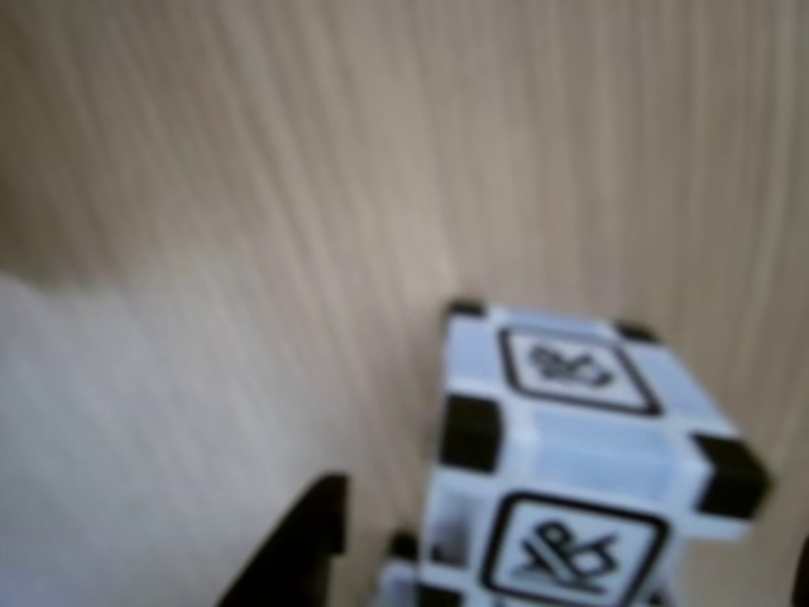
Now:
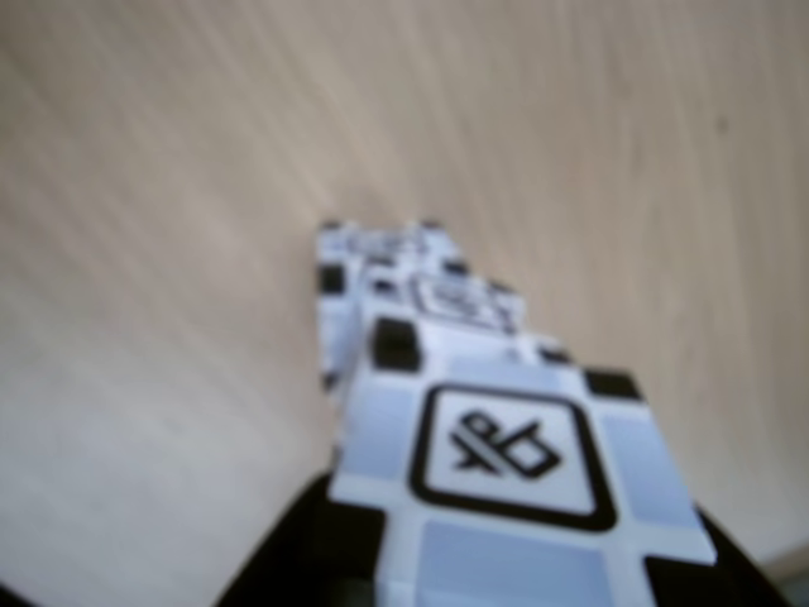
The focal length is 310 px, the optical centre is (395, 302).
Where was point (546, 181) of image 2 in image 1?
[582, 55]
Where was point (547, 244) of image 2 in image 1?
[559, 166]
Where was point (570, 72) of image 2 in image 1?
out of view
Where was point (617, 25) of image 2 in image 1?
out of view
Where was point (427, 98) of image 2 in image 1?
out of view
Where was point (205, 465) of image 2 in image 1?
out of view
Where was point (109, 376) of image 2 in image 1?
out of view
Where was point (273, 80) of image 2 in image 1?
out of view
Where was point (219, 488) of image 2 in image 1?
out of view
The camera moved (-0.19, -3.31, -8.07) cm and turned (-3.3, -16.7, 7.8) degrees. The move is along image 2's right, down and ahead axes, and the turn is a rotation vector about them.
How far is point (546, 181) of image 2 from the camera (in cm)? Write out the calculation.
Same point in image 1: (582, 55)
Lens distortion: small
Corrected for the turn = (582, 55) rotated by (3.3, 16.7, -7.8) degrees = (701, -86)
Shift in y = -86 − 181 = -267 px
Pixels from centre = -86 − 302 = -388 px
Depth = (focal length × move down − pixels from centre × move ahead) / shift = (310 × (-3.31) − (-388) × (-8.07)) / (-267) = (-1026.1 − 3131.16) / (-267) = -4157.26 / (-267) = 15.6 cm
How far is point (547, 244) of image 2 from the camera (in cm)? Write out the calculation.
Same point in image 1: (559, 166)
Lens distortion: small
Corrected for the turn = (559, 166) rotated by (3.3, 16.7, -7.8) degrees = (680, 75)
Shift in y = 75 − 244 = -169 px
Pixels from centre = 75 − 302 = -227 px
Depth = (focal length × move down − pixels from centre × move ahead) / shift = (310 × (-3.31) − (-227) × (-8.07)) / (-169) = (-1026.1 − 1831.89) / (-169) = -2857.99 / (-169) = 16.9 cm
